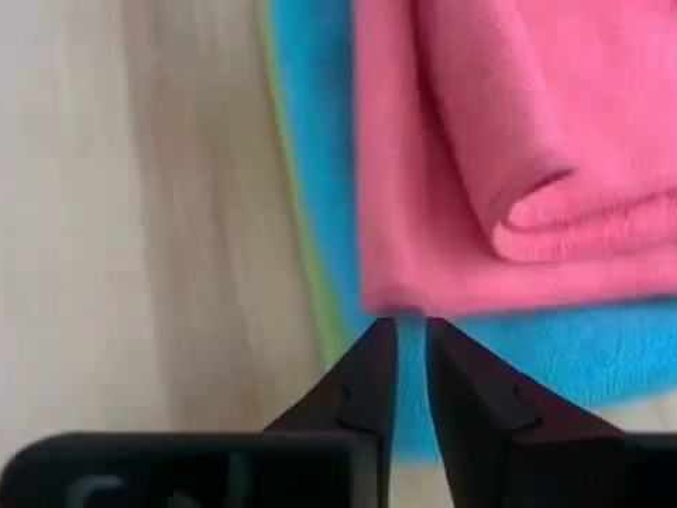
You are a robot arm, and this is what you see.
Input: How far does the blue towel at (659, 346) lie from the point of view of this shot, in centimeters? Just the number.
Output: 13.0
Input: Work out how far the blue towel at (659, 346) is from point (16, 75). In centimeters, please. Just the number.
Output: 24.0
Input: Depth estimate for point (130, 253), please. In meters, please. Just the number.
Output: 0.162
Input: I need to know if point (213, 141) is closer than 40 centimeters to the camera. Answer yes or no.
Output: yes
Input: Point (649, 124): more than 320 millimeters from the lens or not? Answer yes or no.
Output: no
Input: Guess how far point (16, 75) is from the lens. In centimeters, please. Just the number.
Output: 17.7
